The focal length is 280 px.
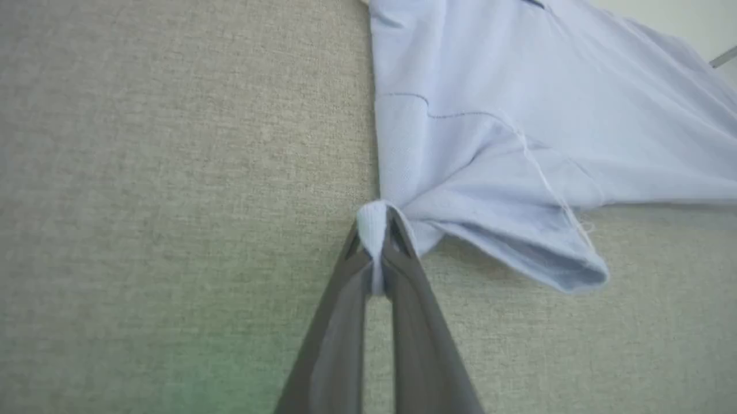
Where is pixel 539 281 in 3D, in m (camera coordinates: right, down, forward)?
(0.081, 0.040, 0.130)

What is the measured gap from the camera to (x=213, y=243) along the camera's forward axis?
0.349 feet

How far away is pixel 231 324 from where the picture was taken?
101 mm

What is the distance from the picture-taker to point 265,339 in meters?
0.103

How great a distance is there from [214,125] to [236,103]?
0.014 meters

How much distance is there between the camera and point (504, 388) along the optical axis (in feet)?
0.397

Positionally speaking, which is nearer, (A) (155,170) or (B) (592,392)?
(A) (155,170)

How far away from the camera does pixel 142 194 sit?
0.104 meters

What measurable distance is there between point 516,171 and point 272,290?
0.127 meters

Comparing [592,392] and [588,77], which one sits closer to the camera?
[592,392]

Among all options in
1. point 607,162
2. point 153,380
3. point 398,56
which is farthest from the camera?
point 607,162

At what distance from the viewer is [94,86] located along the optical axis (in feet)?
0.365

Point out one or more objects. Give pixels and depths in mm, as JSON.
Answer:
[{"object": "sleeve", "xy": [547, 253], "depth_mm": 130}]

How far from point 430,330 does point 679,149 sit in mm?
294

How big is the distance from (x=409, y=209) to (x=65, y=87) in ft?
0.494

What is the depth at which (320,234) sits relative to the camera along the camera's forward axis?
0.390 ft

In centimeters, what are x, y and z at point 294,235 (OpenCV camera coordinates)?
(-3.0, 1.6, 11.6)

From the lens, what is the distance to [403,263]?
8.0 cm
